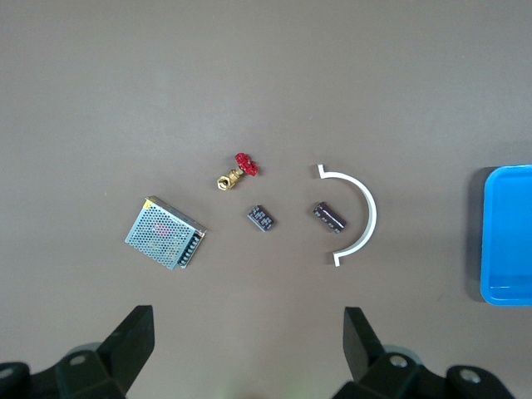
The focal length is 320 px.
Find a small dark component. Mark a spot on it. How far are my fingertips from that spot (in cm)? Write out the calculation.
Where the fingertips would meet: pixel (248, 324), depth ≈ 16.4 cm
Small dark component: pixel (324, 212), depth ≈ 60.4 cm
Ahead = object depth - fingertip depth = 60.4 - 16.4 = 44.0 cm
Right of the fingertips ≈ 11.5 cm
Down from the fingertips ≈ -4.5 cm
Straight-line distance = sqrt(ahead^2 + right^2 + down^2) = sqrt(44.0^2 + 11.5^2 + (-4.5)^2) = 45.7 cm
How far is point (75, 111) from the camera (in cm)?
63.2
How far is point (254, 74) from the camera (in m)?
0.60
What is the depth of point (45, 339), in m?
0.71
